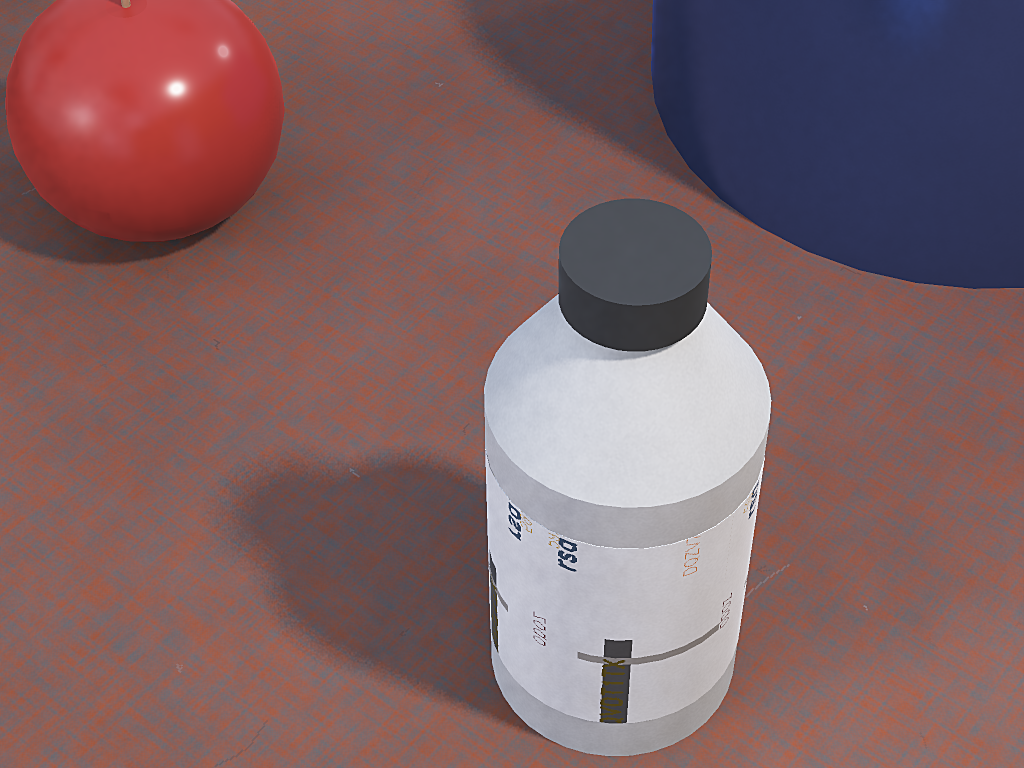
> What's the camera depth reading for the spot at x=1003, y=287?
555 millimeters
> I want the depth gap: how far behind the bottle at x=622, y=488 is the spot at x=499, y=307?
174 millimeters
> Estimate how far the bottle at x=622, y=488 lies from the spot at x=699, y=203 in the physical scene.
220 millimeters
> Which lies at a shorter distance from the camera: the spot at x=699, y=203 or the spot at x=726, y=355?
The spot at x=726, y=355
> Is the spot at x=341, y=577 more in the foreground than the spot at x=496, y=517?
No
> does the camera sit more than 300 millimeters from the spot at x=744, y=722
Yes
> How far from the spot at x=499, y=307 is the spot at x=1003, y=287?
149 millimeters
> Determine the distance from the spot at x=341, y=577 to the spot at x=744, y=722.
110 millimeters
